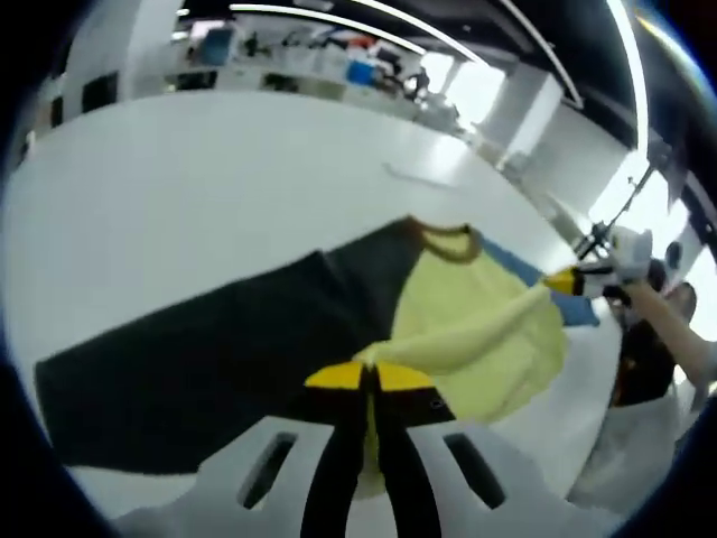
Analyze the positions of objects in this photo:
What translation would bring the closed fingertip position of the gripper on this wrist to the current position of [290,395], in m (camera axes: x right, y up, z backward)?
(-0.046, -0.033, -0.005)

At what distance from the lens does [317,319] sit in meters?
0.17

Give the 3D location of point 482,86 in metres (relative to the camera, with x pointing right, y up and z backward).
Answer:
(2.417, 3.717, -3.610)

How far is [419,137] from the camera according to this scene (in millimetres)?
747

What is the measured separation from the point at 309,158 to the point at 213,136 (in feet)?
0.64

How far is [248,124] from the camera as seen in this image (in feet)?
1.26

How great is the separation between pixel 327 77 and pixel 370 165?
2015mm

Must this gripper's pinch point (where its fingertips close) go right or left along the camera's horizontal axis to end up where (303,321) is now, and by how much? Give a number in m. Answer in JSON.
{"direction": "left", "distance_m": 0.045}

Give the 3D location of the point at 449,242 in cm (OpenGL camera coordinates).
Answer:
(11.1, 2.7, -31.1)

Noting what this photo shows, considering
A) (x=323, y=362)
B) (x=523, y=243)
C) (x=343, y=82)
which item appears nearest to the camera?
(x=323, y=362)

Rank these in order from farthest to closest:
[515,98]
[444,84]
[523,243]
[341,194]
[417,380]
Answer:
1. [444,84]
2. [515,98]
3. [523,243]
4. [341,194]
5. [417,380]

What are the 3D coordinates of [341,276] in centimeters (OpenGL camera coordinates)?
(-2.4, -1.2, -20.8)

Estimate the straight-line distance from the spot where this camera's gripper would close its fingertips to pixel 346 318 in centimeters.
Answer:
6.0

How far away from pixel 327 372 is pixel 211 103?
724mm

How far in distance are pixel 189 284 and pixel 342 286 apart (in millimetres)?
130

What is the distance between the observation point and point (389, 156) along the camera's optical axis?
1.586ft

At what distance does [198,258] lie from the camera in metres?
0.17

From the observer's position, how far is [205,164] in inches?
10.08

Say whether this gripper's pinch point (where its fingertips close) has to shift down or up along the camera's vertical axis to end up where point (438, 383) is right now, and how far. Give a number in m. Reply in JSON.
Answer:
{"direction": "down", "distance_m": 0.045}

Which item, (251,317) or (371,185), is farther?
(371,185)

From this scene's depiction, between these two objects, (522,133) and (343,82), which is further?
(522,133)

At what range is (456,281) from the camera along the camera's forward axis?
0.857 ft

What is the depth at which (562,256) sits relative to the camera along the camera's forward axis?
54.6cm

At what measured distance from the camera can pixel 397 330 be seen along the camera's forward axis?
0.19m

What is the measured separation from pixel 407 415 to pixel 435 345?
10.8 centimetres

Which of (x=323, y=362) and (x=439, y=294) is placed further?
(x=439, y=294)

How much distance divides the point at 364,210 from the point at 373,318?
15.8cm
